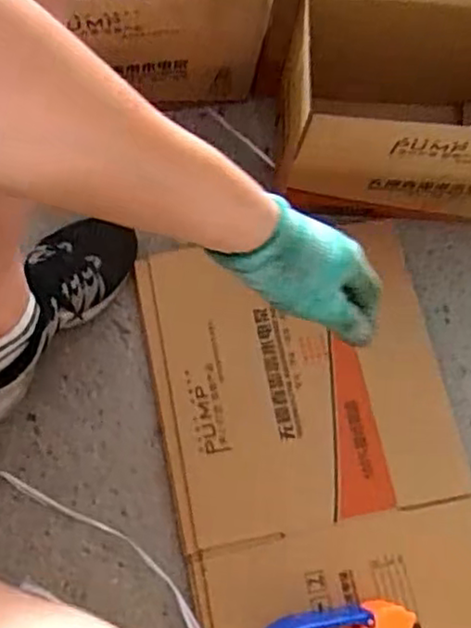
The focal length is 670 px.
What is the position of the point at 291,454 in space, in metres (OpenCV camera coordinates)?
(0.060, 0.151, 0.751)

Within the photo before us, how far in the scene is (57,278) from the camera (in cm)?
71.7

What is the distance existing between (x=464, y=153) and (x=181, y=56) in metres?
0.331

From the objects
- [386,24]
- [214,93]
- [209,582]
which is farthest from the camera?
[214,93]

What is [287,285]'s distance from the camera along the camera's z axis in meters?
0.449

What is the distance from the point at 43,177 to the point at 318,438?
0.499 meters

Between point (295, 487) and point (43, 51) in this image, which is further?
point (295, 487)

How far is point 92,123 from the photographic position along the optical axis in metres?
0.333

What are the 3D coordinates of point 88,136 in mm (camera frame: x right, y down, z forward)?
(-75, -91, 335)

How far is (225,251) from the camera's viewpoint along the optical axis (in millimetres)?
444

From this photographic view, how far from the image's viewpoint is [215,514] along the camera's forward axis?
2.377ft

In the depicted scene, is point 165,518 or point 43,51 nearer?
point 43,51

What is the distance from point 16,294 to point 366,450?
1.361 ft

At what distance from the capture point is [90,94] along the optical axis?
329mm

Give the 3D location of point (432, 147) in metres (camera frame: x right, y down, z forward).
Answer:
(0.205, -0.174, 0.699)

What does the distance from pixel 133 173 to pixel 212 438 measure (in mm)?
440

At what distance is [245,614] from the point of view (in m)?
0.700

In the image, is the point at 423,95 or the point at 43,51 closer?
the point at 43,51

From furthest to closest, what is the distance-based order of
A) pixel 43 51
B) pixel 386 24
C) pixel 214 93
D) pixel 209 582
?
1. pixel 214 93
2. pixel 386 24
3. pixel 209 582
4. pixel 43 51

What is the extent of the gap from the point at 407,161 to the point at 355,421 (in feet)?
0.963

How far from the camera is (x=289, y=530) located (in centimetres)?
72.7

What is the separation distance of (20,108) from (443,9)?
0.621 metres

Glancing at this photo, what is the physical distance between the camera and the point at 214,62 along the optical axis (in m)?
0.756
